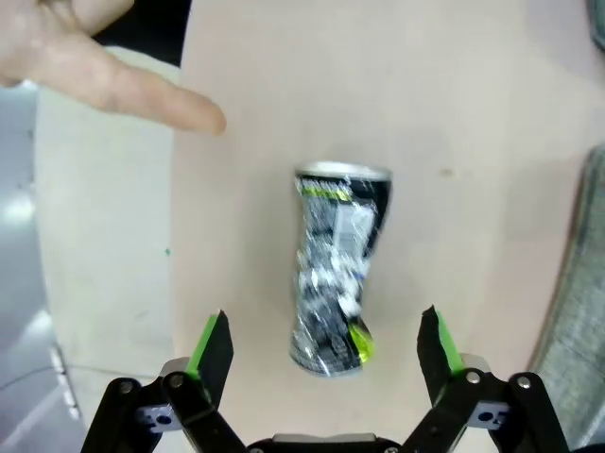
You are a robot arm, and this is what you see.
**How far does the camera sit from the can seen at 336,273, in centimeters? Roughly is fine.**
Roughly 17cm.

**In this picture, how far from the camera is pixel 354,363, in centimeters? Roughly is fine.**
Roughly 17cm.

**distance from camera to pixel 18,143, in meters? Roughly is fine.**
Roughly 1.07m.

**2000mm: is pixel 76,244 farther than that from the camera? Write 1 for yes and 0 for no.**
0

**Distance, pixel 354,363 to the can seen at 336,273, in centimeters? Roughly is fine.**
Roughly 5cm.

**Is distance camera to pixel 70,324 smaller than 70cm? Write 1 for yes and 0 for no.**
0

